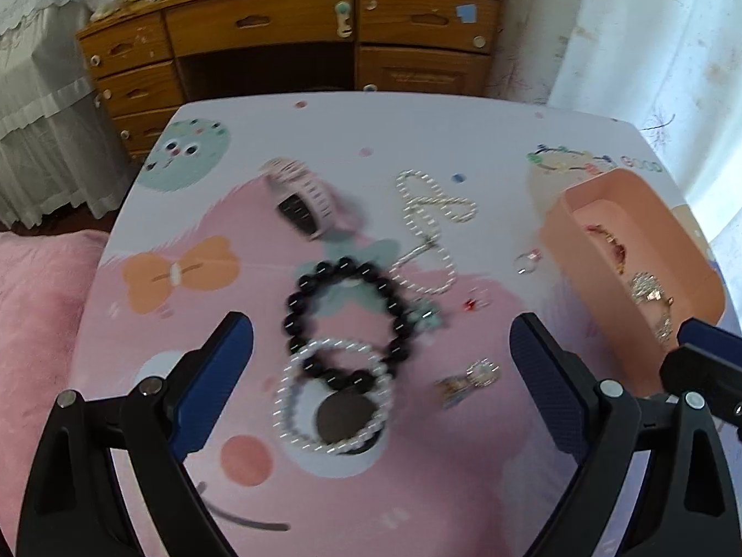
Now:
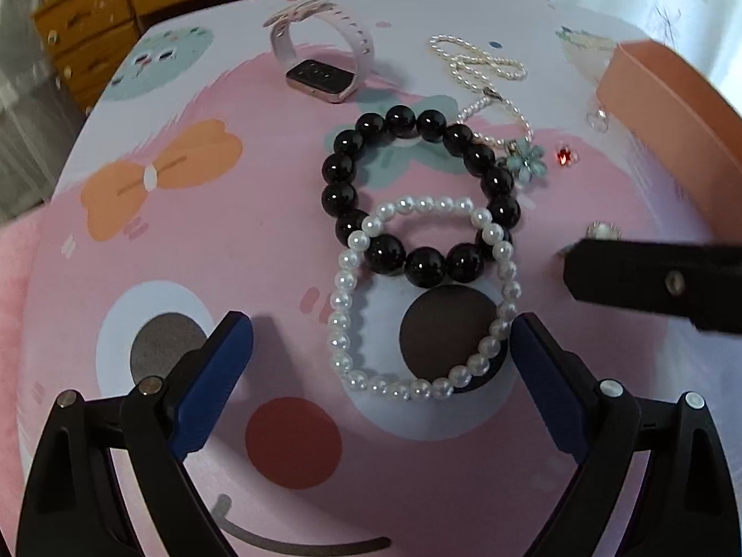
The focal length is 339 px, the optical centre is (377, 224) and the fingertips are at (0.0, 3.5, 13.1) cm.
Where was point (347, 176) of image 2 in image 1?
[301, 310]
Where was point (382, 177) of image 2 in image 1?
[327, 309]
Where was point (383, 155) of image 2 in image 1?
[331, 292]
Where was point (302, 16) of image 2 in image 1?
[284, 183]
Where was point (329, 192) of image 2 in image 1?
[288, 320]
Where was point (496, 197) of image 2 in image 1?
[398, 338]
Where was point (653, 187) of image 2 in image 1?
[562, 326]
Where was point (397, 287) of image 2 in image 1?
[320, 386]
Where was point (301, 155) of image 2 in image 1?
[277, 283]
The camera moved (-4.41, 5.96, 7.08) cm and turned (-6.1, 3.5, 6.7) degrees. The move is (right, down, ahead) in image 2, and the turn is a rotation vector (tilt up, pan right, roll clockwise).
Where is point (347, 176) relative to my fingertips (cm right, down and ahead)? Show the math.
In image 1: (301, 310)
Lens distortion: small
Corrected for the turn = (301, 310) rotated by (6.1, -3.5, -6.7) degrees = (289, 283)
Disparity in y = 283 - 176 = 107 px
Pixels from centre = 283 - 224 = 59 px
Depth = (focal length * move down - pixels from centre * move ahead) / disparity = (339 * 5.96 - 59 * 7.08) / 107 = (2020.44 - 417.72) / 107 = 1602.72 / 107 = 15.0 cm
Right of the camera = (x - centre x) * depth / focal length = (347 - 377) * 15.0 / 339 = -1.3 cm
Down from the camera = (y - centre y) * depth / focal length = (176 - 224) * 15.0 / 339 = -2.1 cm
From the fingertips = (right, down, depth) - fingertips = (-1.3, -2.1, 15.0) - (0.0, 3.5, 13.1) = (-1.3, -5.6, 1.9) cm
Would closing now pinch that exact spot? no
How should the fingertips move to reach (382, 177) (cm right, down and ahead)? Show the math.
In image 1: (327, 309)
Lens distortion: small
Corrected for the turn = (327, 309) rotated by (6.1, -3.5, -6.7) degrees = (315, 279)
Disparity in y = 279 - 177 = 102 px
Pixels from centre = 279 - 224 = 55 px
Depth = (focal length * move down - pixels from centre * move ahead) / disparity = (339 * 5.96 - 55 * 7.08) / 102 = (2020.44 - 389.4) / 102 = 1631.04 / 102 = 16.0 cm
Right of the camera = (x - centre x) * depth / focal length = (382 - 377) * 16.0 / 339 = 0.2 cm
Down from the camera = (y - centre y) * depth / focal length = (177 - 224) * 16.0 / 339 = -2.2 cm
From the fingertips = (right, down, depth) - fingertips = (0.2, -2.2, 16.0) - (0.0, 3.5, 13.1) = (0.2, -5.7, 2.9) cm
Would closing now pinch that exact spot? no
